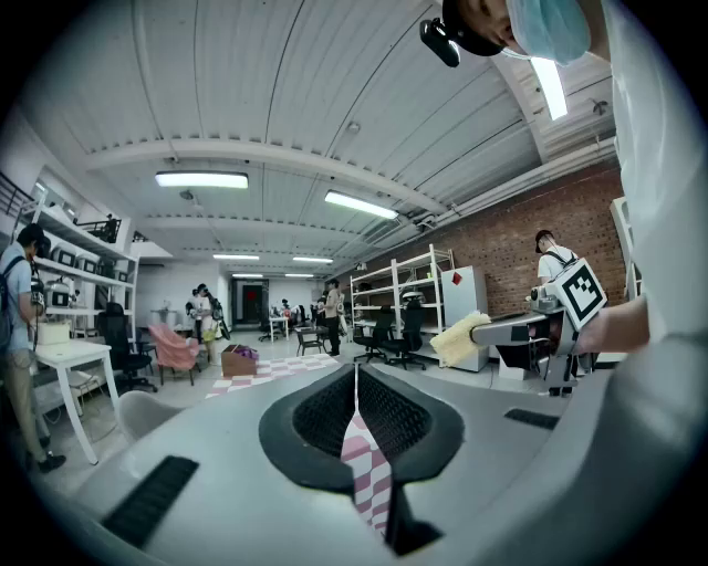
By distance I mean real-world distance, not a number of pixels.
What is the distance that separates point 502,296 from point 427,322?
4.892ft

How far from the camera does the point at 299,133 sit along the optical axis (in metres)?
1.410

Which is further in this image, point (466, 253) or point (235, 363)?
point (466, 253)

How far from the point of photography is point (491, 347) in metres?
2.159

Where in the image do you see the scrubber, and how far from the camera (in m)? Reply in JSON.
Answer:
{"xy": [458, 338], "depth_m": 0.215}

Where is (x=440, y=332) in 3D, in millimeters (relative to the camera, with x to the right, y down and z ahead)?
(1346, 775, 2405)

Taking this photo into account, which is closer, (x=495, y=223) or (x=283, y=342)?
(x=495, y=223)

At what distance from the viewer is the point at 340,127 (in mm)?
1403

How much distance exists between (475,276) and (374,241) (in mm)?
2516

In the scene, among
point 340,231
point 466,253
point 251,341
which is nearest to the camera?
point 466,253

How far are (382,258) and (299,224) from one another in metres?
2.491

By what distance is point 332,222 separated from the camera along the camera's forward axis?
11.728 feet

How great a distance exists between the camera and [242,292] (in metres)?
5.689

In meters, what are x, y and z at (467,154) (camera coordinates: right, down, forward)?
(1.500, -1.730, 1.650)

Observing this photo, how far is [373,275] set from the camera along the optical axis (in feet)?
13.902

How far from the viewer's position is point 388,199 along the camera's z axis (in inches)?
109.88

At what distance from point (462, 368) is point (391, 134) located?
3236mm

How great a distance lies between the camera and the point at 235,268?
5407 mm
